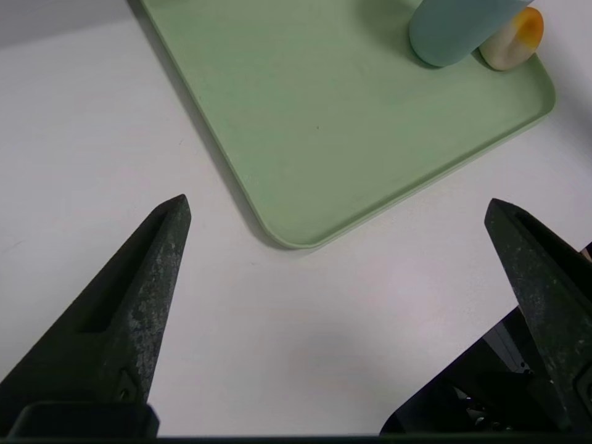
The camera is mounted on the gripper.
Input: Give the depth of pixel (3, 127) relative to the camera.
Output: That's 266 mm.
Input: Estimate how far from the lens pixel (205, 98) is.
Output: 312 mm or so.
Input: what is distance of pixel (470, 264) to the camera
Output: The depth is 355 mm.
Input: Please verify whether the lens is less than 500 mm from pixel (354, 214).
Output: yes
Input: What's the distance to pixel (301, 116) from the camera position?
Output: It's 335 mm away.
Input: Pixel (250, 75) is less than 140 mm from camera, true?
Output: no
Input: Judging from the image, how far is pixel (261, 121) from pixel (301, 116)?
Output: That's roughly 35 mm.
